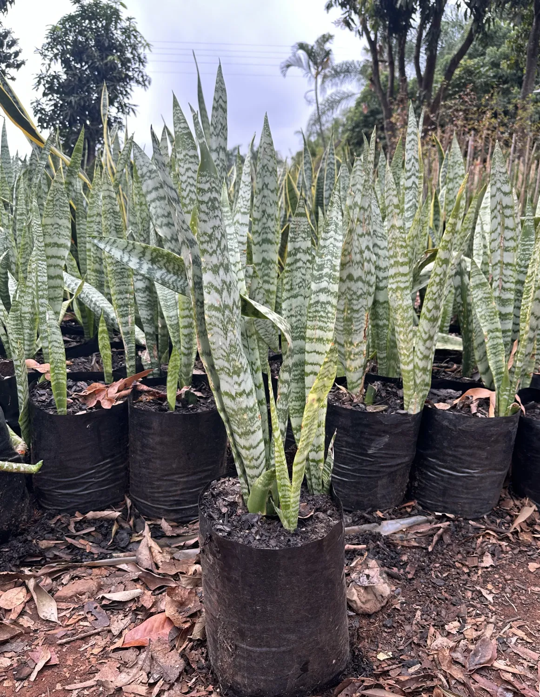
further back: the green striped leaf seen at <227, 320> or the dead leaf on soil seen at <368, 588> ... the dead leaf on soil
more remote of the spot at <262, 261> and the black plastic grow bag seen at <80, 455> ... the black plastic grow bag seen at <80, 455>
measured depth of the spot at <23, 310> ... 116.7 centimetres
the spot at <402, 503> range from camera ... 124.4 centimetres
the spot at <194, 428> depth from viewpoint ... 115.1 centimetres
range the black plastic grow bag seen at <80, 455> to the green striped leaf seen at <227, 320> ... 54.2 centimetres
